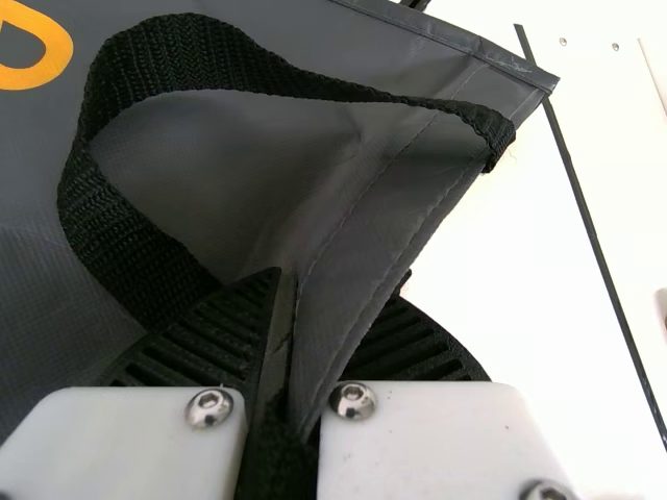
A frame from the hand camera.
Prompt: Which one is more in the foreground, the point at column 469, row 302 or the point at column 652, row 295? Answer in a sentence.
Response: In the depth comparison of the point at column 469, row 302 and the point at column 652, row 295, the closer one is the point at column 469, row 302.

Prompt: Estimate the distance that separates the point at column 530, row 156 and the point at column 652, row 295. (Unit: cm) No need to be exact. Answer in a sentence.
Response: The straight-line distance between the point at column 530, row 156 and the point at column 652, row 295 is 26 centimetres.

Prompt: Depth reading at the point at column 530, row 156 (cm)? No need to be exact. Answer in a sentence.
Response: The point at column 530, row 156 is at a depth of 48 centimetres.

